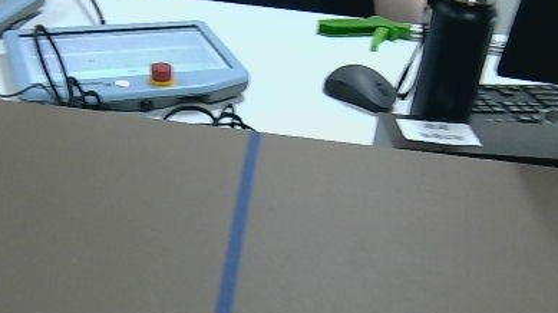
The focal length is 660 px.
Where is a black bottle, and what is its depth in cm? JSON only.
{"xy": [458, 40], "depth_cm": 67.6}
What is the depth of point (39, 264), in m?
0.430
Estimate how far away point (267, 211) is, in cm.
49.9
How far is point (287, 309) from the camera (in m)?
0.415
